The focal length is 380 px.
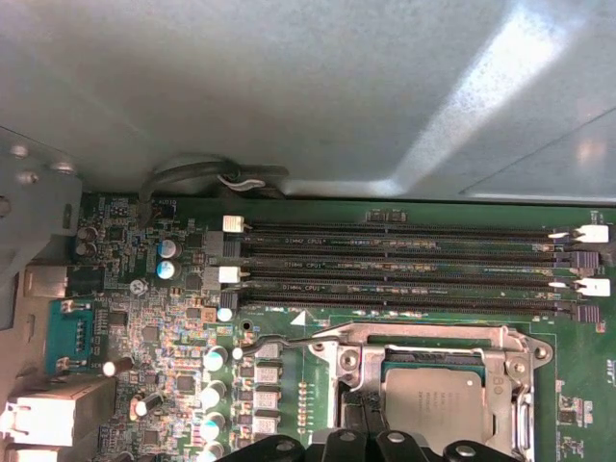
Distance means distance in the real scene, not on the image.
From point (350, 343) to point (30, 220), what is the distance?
124mm

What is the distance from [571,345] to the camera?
161 millimetres

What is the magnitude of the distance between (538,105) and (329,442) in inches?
3.73

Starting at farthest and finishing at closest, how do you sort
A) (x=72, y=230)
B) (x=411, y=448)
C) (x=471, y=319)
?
(x=471, y=319)
(x=72, y=230)
(x=411, y=448)

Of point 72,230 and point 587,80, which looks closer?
point 587,80

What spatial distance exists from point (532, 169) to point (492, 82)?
6.2 cm

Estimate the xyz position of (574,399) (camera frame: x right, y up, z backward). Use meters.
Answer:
(0.112, -0.070, -0.160)

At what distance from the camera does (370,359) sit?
6.19 inches

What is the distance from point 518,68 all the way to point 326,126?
1.84 inches

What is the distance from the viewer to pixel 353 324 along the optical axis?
16.5 centimetres

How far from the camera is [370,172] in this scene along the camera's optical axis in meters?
0.141

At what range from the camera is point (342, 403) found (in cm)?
15.6

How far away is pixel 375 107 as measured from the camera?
0.086 m

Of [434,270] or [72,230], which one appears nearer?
[72,230]

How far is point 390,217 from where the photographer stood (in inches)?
6.60

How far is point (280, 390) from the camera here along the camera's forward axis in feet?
0.538

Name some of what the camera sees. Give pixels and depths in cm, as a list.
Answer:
- cpu [434,409]: 15.4 cm
- capacitors [213,362]: 16.1 cm
- cover [502,378]: 15.4 cm
- thin lever [287,343]: 16.5 cm

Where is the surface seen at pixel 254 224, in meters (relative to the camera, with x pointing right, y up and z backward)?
(-0.024, 0.004, -0.169)
